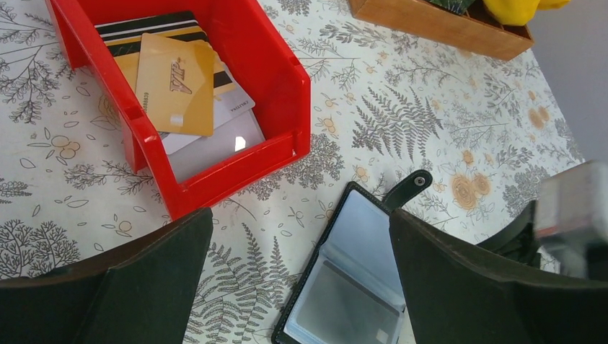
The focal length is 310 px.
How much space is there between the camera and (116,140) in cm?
22.4

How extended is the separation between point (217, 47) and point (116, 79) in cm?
12.8

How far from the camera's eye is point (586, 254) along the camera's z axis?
10.5 centimetres

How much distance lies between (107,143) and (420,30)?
1.381ft

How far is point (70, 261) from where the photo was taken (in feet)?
0.619

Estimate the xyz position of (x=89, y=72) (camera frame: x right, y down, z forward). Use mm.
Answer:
(-161, -75, 233)

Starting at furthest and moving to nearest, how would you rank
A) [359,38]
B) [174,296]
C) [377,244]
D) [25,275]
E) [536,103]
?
[536,103] > [359,38] > [377,244] > [25,275] > [174,296]

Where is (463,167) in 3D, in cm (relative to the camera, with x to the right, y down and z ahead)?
(20.3, -0.5, 39.2)

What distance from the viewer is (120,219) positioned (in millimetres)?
208

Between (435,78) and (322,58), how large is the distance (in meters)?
0.187

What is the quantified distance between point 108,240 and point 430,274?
7.74 inches

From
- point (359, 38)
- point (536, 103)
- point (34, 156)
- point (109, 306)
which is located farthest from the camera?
point (536, 103)

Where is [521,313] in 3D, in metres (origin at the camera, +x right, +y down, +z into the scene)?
(0.043, 0.028, 0.059)

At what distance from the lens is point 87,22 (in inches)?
6.46

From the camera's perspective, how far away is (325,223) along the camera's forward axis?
0.277 meters

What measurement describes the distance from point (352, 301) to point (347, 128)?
0.170 meters

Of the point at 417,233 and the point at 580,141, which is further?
the point at 580,141

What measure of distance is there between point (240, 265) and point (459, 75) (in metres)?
0.428

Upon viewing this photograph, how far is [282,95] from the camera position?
237 millimetres

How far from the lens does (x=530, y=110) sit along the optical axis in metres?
0.532

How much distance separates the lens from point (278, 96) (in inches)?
9.50

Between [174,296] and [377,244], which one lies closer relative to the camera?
[174,296]

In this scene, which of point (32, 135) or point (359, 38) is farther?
point (359, 38)
